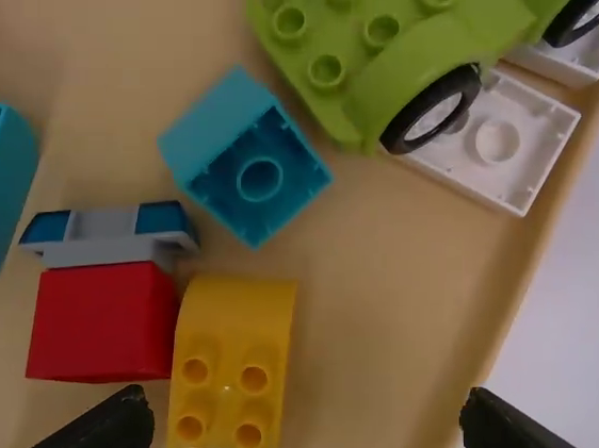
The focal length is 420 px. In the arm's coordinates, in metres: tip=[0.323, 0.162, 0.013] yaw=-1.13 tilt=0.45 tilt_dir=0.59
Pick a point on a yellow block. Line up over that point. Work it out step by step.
Yellow block: pixel (231, 395)
Spot straight below the gripper: (312, 364)
Error right in the image ≈ -0.021 m
Error up in the image ≈ -0.003 m
Image right, in the arm's axes = (cos(yaw), sin(yaw)) = (cos(-1.13), sin(-1.13)) = (0.427, -0.904)
Image up, in the arm's axes = (-sin(yaw), cos(yaw)) = (0.904, 0.427)
Move = error right × image right + error up × image up = -0.021 × (0.427, -0.904) + (-0.003) × (0.904, 0.427) = (-0.012, 0.018) m
Goal = tip + move = (0.323, 0.162) + (-0.012, 0.018) = (0.311, 0.180) m
Length of the move = √((-0.012)² + 0.018²) = 0.022 m
Lined up to begin with (within 0.02 m)? 0.022 ≥ 0.02, so no
